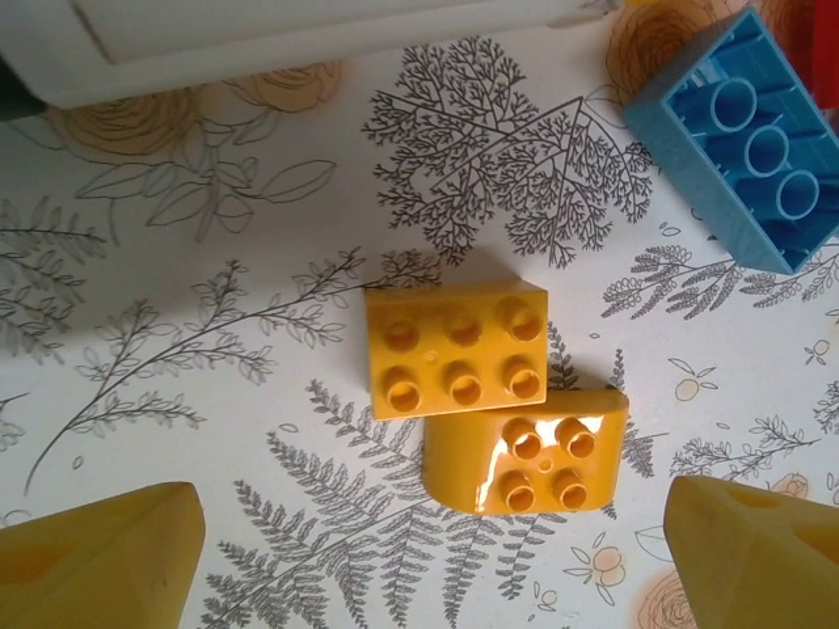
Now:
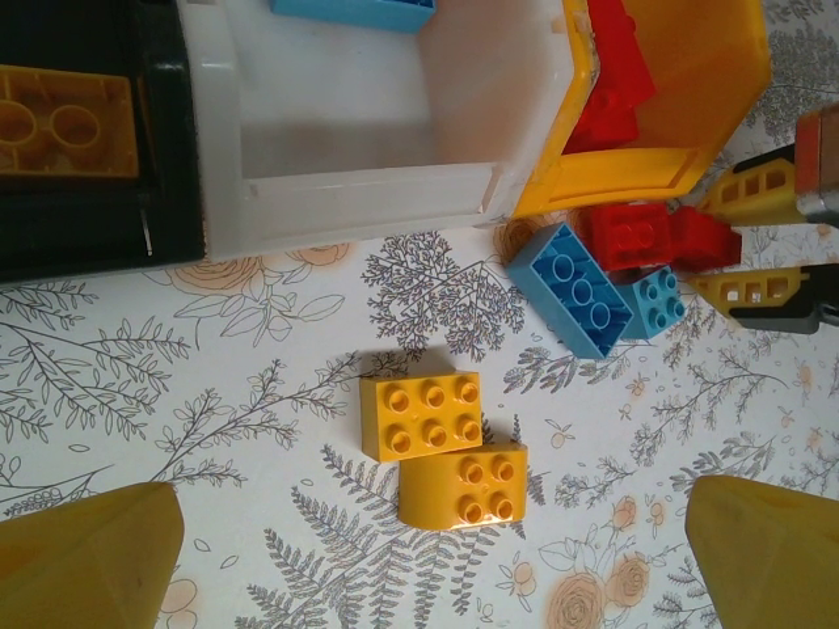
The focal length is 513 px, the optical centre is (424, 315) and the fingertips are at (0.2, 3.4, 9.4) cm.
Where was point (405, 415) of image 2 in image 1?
[414, 355]
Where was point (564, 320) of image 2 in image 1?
[722, 203]
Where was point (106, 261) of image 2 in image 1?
out of view
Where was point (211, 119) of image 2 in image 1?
out of view
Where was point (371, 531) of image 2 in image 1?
[383, 493]
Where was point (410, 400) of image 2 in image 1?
[423, 334]
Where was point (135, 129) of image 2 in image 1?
out of view
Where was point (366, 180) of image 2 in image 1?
out of view
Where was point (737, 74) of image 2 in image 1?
out of view
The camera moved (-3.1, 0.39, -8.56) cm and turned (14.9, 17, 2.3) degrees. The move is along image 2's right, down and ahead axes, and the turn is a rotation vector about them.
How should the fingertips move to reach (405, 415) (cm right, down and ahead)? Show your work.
In image 1: (414, 355)
Lens distortion: small
Corrected for the turn = (414, 355) rotated by (-14.9, -17, -2.3) degrees = (255, 506)
Disparity in x = 255 − 405 = -150 px
Pixels from centre = 255 − 424 = -169 px
Depth = (focal length × move right − pixels from centre × move ahead) ÷ disparity = (513 × (-3.1) − (-169) × (-8.56)) ÷ (-150) = (-1590.3 − 1446.64) ÷ (-150) = -3036.94 ÷ (-150) = 20.2 cm
Right of the camera = (x − centre x) × depth ÷ focal length = (405 − 424) × 20.2 ÷ 513 = -0.7 cm
Down from the camera = (y − centre y) × depth ÷ focal length = (415 − 315) × 20.2 ÷ 513 = 3.9 cm
Offset = (right, down, depth) − fingertips = (-0.7, 3.9, 20.2) − (0.2, 3.4, 9.4) = (-0.9, 0.5, 10.8) cm
Would the fingertips close on that exact spot? no
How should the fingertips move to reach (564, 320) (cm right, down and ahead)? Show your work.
In image 1: (722, 203)
Lens distortion: small
Corrected for the turn = (722, 203) rotated by (-14.9, -17, -2.3) degrees = (538, 336)
Disparity in x = 538 − 564 = -26 px
Pixels from centre = 538 − 424 = 114 px
Depth = (focal length × move right − pixels from centre × move ahead) ÷ disparity = (513 × (-3.1) − 114 × (-8.56)) ÷ (-26) = (-1590.3 − (-975.84)) ÷ (-26) = -614.46 ÷ (-26) = 23.6 cm
Right of the camera = (x − centre x) × depth ÷ focal length = (564 − 424) × 23.6 ÷ 513 = 6.4 cm
Down from the camera = (y − centre y) × depth ÷ focal length = (320 − 315) × 23.6 ÷ 513 = 0.2 cm
Offset = (right, down, depth) − fingertips = (6.4, 0.2, 23.6) − (0.2, 3.4, 9.4) = (6.2, -3.2, 14.2) cm
Would the fingertips close on that exact spot? no
